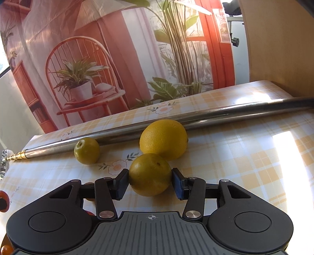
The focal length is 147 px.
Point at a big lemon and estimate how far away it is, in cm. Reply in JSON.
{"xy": [164, 139], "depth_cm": 16.6}
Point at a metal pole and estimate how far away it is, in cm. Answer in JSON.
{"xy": [215, 115], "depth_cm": 20.8}
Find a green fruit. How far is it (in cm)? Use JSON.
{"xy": [86, 150], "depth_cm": 21.8}
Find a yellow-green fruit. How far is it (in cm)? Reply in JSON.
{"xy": [149, 174], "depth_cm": 11.9}
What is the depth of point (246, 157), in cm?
15.7
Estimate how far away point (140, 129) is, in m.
0.237
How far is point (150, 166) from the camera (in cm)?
12.2
